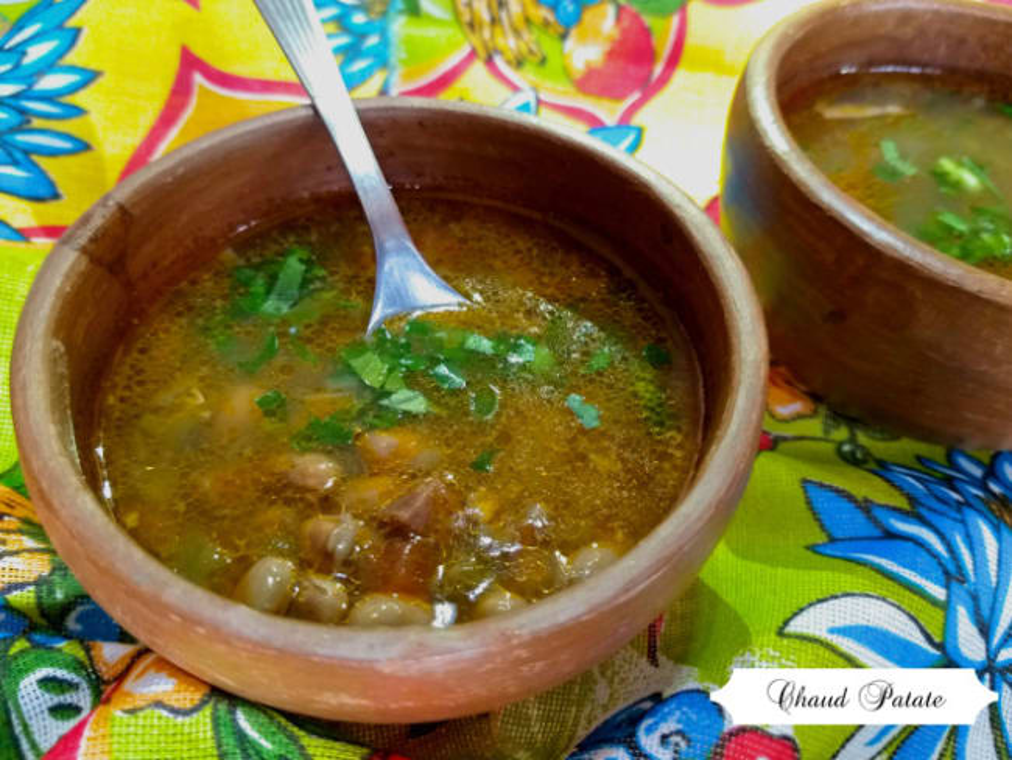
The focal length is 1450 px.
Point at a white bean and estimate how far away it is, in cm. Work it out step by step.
Position in the image: (390, 611)
Endpoints: (352, 611), (432, 612)
Apparent size = √((432 − 352)² + (612 − 611)²) = 80 px
True size ≈ 1.4 cm
Distance = focal length × true size / apparent size = 1450 × 1.4 / 80 = 25.4 cm
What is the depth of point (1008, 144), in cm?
38.9
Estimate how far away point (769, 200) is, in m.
0.331
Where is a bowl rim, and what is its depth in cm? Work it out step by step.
Position in the image: (391, 639)
Endpoints: (36, 477), (759, 396)
Apparent size = √((759 − 36)² + (477 − 396)²) = 728 px
True size ≈ 12.8 cm
Distance = focal length × true size / apparent size = 1450 × 12.8 / 728 = 25.5 cm
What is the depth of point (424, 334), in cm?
31.7
